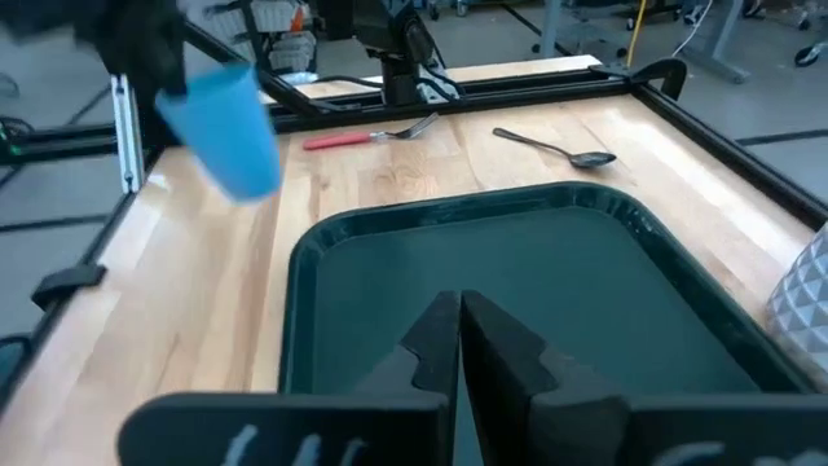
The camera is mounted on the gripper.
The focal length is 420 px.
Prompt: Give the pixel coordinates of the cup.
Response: (232, 115)

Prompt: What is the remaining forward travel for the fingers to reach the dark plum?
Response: Not found

